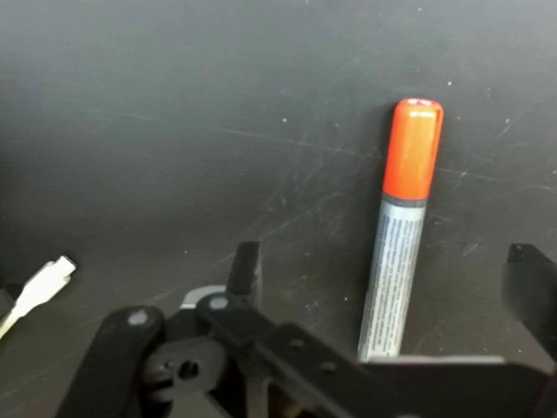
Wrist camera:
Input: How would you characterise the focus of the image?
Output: Somewhat soft, slightly blurry.
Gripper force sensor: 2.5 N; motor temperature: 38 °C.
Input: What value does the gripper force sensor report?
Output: 2.5 N.
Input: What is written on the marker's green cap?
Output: The cap is orange-red, not green.
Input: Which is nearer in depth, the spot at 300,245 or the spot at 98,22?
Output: spot at 98,22
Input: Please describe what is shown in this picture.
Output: The picture shows a marker with a coloured cap lying on a dark, scratched surface, with a white cable connector to the left and parts of a black gripper at the lower and right edges.
